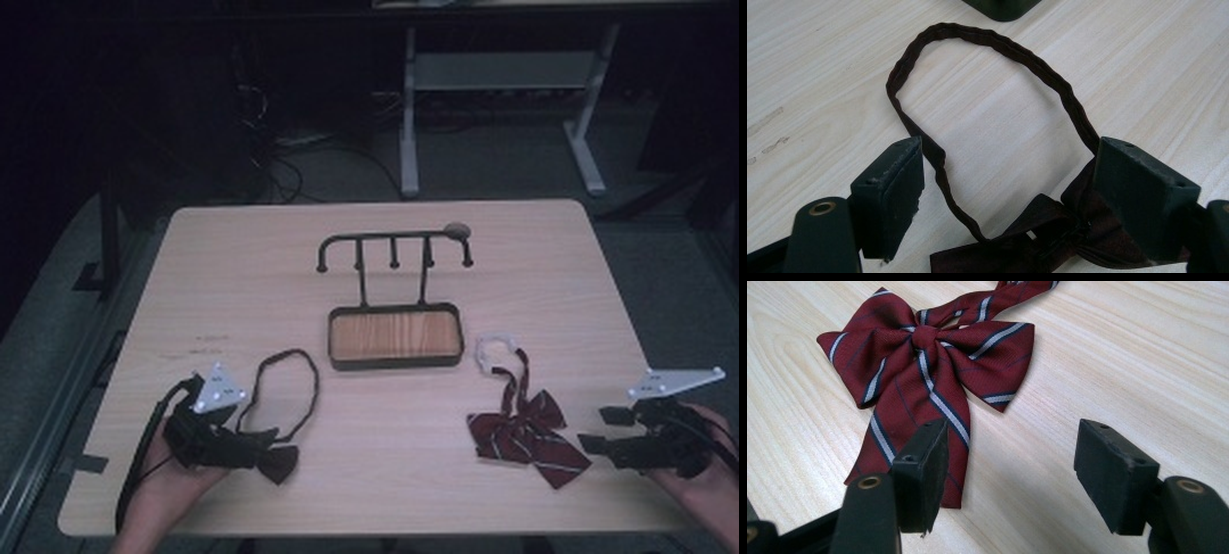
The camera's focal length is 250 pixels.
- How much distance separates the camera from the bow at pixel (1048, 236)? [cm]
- 10.4 cm
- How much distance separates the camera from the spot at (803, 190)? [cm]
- 15.1 cm
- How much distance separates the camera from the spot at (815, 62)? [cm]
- 19.4 cm
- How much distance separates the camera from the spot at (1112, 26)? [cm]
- 18.8 cm
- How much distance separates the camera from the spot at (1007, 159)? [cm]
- 15.1 cm
